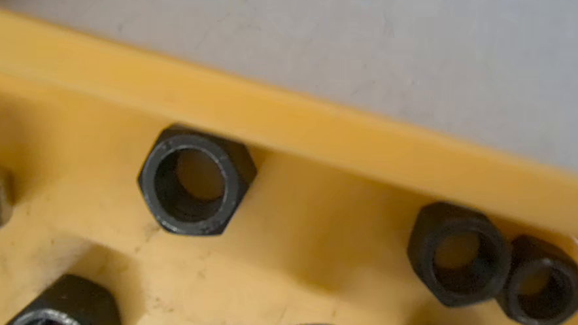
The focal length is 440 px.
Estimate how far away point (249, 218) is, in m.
0.114
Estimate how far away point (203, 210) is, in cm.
10.6
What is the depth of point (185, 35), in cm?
11.0
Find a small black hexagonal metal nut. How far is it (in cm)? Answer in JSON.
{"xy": [467, 284], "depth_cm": 10.6}
